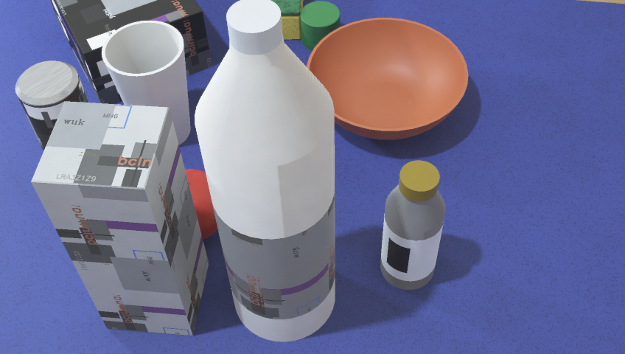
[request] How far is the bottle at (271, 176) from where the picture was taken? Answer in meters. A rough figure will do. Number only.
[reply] 0.46
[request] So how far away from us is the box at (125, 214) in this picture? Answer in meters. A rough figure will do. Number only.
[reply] 0.50
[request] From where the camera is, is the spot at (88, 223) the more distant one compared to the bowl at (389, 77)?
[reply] No
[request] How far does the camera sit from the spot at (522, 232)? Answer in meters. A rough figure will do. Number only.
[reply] 0.69
